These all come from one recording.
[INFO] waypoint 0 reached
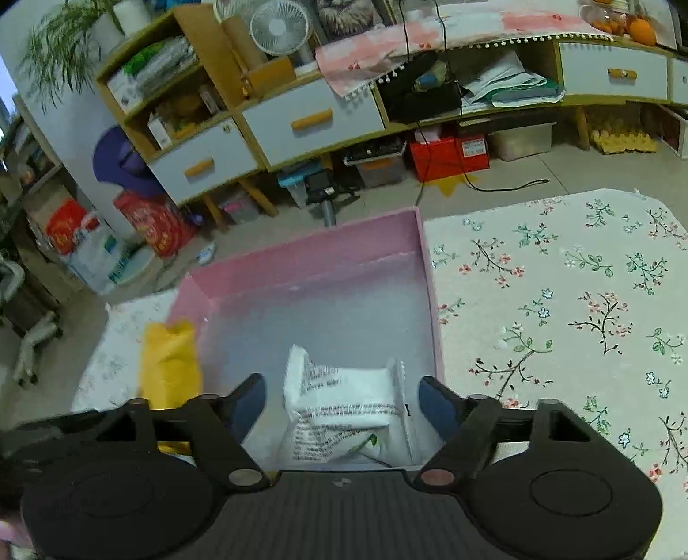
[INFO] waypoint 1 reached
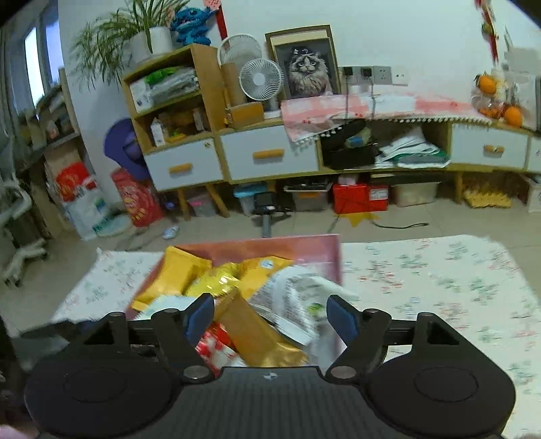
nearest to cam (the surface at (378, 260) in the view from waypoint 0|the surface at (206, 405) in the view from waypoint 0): The surface at (206, 405) in the view from waypoint 0
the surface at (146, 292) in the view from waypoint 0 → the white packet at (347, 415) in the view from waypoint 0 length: 1.284 metres
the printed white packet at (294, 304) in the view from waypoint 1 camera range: 0.183 metres
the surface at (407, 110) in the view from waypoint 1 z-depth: 0.736 metres
